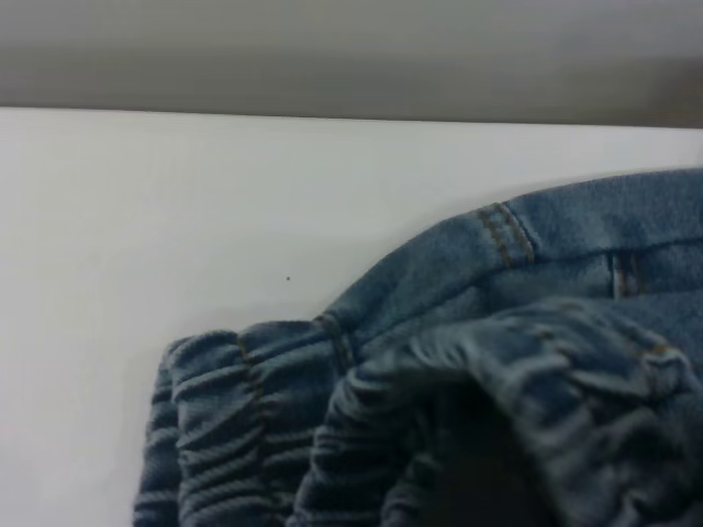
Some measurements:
Could you estimate how far pixel (469, 179) is from the camera?
21.5 cm

Could you estimate how far pixel (149, 118) is from the camera?
21.1 cm

Could you estimate how far pixel (642, 75) is from the camera?
29.3 cm

Could you estimate how far pixel (230, 213) is from the camera?
20.0 cm

Could you estimate how far pixel (323, 179) is from the camera?
20.9 cm

Could you estimate how far pixel (519, 139) is from the camera?
22.4 cm

depth of pixel (204, 48)
26.0 cm

how far away is pixel (204, 48) from pixel (230, 213)
9.3 cm

